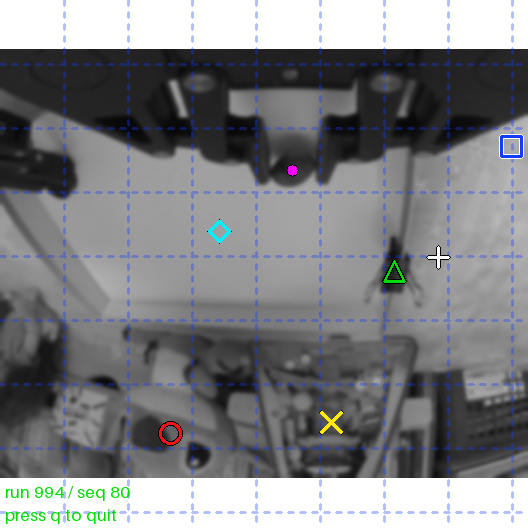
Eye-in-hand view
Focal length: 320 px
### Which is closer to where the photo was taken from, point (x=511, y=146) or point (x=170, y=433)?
point (x=511, y=146)

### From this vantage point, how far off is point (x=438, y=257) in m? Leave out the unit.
0.211

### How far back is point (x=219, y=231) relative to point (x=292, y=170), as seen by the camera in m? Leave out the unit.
0.077

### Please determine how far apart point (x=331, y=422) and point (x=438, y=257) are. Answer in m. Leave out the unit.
0.198

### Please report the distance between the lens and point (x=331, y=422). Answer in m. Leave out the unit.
0.294

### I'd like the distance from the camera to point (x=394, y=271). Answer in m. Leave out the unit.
0.183

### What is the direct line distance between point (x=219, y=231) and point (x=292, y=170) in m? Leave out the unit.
0.093

